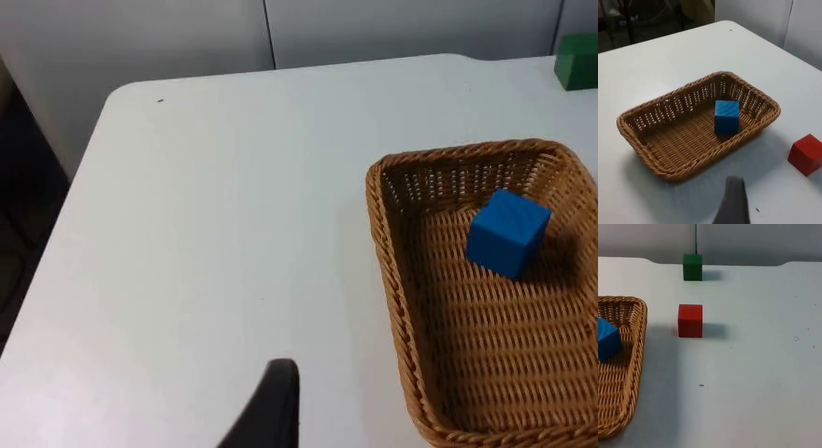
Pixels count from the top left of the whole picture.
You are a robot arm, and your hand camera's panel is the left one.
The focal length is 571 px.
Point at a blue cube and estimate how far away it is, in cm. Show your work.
Location: (505, 233)
Edge pixels: (490, 269), (522, 197)
Size in the image = sqrt((522 - 490)^2 + (269 - 197)^2) = 79 px
Physical size: about 6.9 cm
Distance = focal length * physical size / size in the image = 571 * 6.9 / 79 = 49.9 cm
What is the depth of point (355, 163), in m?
0.666
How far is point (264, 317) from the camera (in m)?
0.529
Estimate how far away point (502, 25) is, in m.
0.815
